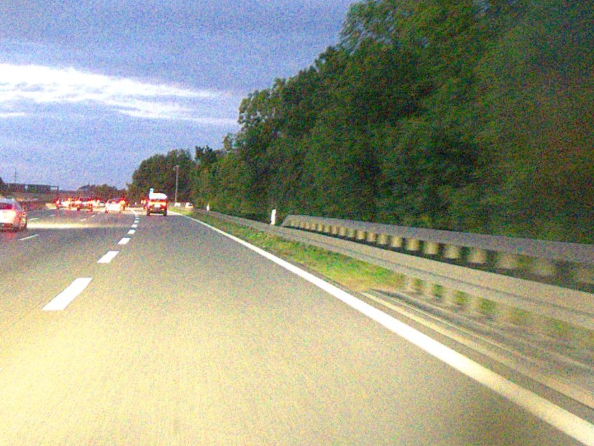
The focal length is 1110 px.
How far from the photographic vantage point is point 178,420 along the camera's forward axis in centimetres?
785

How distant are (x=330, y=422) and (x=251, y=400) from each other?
0.95m

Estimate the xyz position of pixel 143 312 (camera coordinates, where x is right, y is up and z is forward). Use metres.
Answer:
(-2.13, -1.19, 15.33)

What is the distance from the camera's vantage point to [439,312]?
15.4 m

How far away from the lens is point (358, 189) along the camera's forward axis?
118ft

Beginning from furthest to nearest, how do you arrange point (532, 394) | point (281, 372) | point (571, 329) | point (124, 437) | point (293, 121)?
point (293, 121) → point (571, 329) → point (281, 372) → point (532, 394) → point (124, 437)

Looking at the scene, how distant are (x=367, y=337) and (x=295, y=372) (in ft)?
9.79

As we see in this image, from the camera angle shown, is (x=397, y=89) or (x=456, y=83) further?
(x=397, y=89)

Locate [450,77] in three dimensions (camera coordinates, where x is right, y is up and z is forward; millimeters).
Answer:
(4877, 4407, 35794)

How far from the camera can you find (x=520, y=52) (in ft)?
73.5

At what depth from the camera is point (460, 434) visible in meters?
7.58

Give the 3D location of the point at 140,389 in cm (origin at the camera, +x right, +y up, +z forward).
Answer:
(-130, -131, 913)

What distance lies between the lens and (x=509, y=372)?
10.5m

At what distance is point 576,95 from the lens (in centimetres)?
2190

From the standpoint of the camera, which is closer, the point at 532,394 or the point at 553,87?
the point at 532,394

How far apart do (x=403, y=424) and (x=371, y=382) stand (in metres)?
1.83

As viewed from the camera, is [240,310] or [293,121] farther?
[293,121]

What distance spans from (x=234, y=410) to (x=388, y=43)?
3744cm

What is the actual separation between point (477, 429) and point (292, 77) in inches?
2176

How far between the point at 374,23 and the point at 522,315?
3411 cm

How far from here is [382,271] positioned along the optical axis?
2064 cm

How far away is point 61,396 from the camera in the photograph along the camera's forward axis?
8.72 meters

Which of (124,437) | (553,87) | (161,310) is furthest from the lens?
(553,87)
